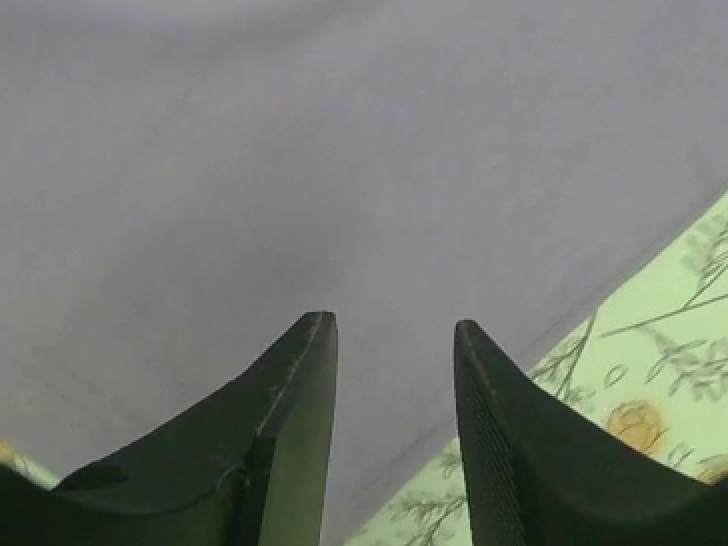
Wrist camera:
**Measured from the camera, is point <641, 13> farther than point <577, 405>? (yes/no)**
No

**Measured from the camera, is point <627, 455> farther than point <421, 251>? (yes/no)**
No

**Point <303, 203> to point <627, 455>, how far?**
5.5 inches

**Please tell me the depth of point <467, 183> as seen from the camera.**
8.1 inches

